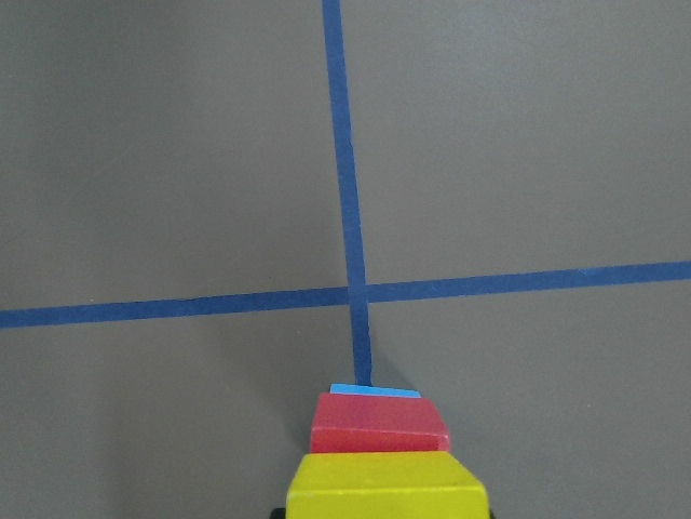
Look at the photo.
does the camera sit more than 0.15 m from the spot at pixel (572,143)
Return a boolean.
True
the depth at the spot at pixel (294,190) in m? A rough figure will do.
0.28
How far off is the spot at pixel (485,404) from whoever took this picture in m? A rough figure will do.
0.27
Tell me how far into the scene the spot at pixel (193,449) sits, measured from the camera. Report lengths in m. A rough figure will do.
0.28
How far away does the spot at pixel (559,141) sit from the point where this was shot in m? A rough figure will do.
0.27
